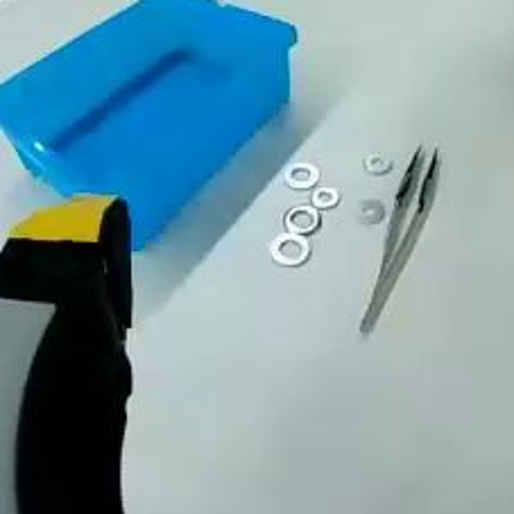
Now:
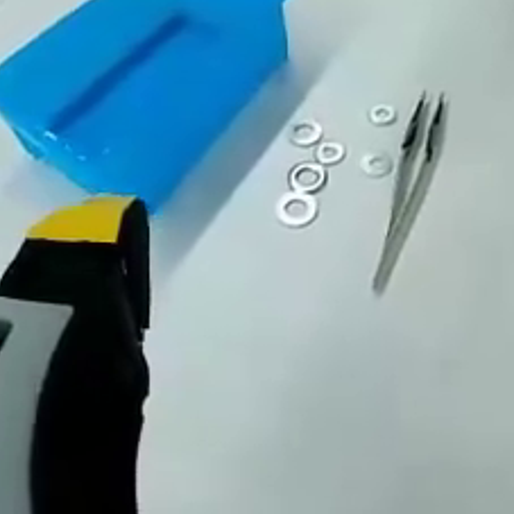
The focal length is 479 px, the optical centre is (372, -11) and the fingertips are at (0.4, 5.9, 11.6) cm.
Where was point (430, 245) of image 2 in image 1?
[420, 290]
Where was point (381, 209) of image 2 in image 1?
[372, 255]
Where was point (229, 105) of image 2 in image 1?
[230, 143]
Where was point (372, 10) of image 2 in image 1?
[371, 56]
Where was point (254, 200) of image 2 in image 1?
[249, 237]
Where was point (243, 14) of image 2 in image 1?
[248, 56]
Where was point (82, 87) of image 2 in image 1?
[83, 109]
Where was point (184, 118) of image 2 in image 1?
[186, 153]
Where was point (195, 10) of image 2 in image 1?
[201, 46]
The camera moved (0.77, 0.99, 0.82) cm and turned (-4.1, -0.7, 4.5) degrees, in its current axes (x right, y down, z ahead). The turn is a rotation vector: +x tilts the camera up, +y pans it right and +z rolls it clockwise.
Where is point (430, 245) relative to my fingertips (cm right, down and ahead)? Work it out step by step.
Same point in image 1: (420, 290)
Lens distortion: too large to triangulate
Estimated depth ≈ 18.6 cm
Right of the camera ≈ 2.5 cm
Down from the camera ≈ 11.1 cm
From the fingertips = (right, down, depth) - fingertips = (2.5, 11.1, 18.6) - (0.4, 5.9, 11.6) = (2.1, 5.2, 7.0) cm
Between the fingers? no
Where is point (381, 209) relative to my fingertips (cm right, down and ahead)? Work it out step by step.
Same point in image 1: (372, 255)
Lens distortion: too large to triangulate
Estimated depth ≈ 20.4 cm
Right of the camera ≈ 0.4 cm
Down from the camera ≈ 10.1 cm
From the fingertips = (right, down, depth) - fingertips = (0.4, 10.1, 20.4) - (0.4, 5.9, 11.6) = (0.0, 4.2, 8.8) cm
Between the fingers? no
